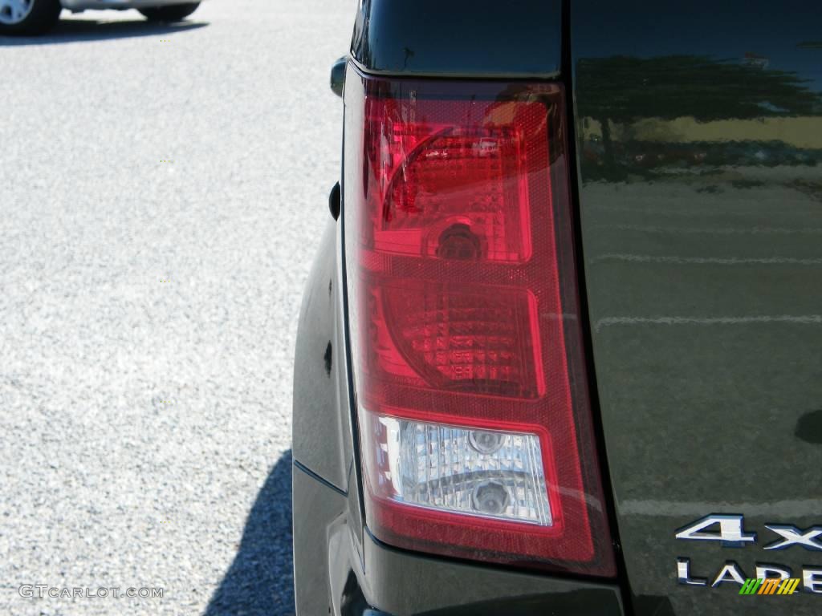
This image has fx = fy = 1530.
Query: What depth would a depth sensor at the camera report for the red tail light lens at x=467, y=326?
Result: ~4.0 feet
Query: How far from the camera would you say the clear reverse light lens at x=460, y=469 is?
Result: ~4.0 feet
Query: camera to the spot at x=689, y=27 distance pls
Result: ~3.7 feet
Query: Camera distance of the spot at x=433, y=490?
Result: ~4.1 feet
